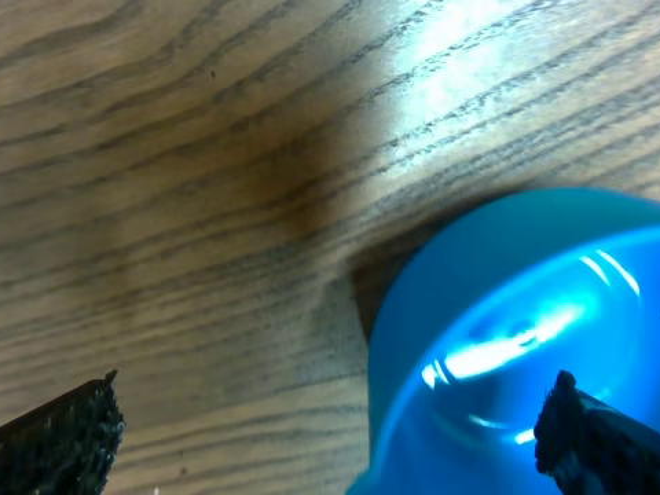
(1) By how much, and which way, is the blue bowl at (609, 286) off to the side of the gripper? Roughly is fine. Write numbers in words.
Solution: seven centimetres to the right
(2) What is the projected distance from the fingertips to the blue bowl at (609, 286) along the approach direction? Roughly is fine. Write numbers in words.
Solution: two centimetres
